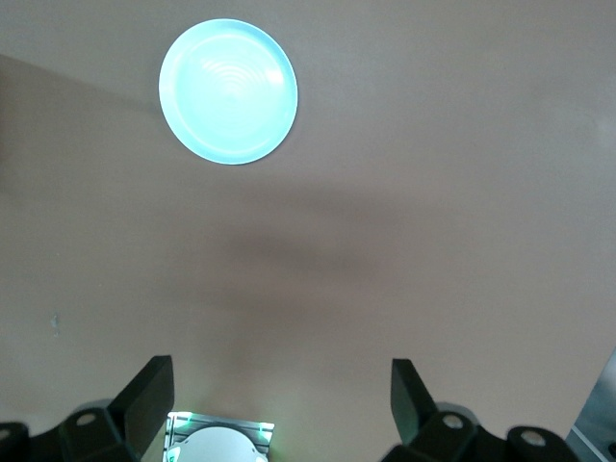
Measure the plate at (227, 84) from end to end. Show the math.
True span ≈ 18.7 cm
Edges: (228, 19), (228, 164)
Apparent span = 164 - 19 = 145 px
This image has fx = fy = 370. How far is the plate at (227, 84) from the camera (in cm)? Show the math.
Distance = focal length × true span / apparent span = 370 × 18.7 / 145 = 47.7 cm
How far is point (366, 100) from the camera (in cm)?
52.5
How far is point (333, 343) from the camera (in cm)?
64.0
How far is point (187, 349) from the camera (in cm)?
63.3
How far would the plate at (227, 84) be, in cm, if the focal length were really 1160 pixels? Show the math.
Distance = focal length × true span / apparent span = 1160 × 18.7 / 145 = 149.6 cm
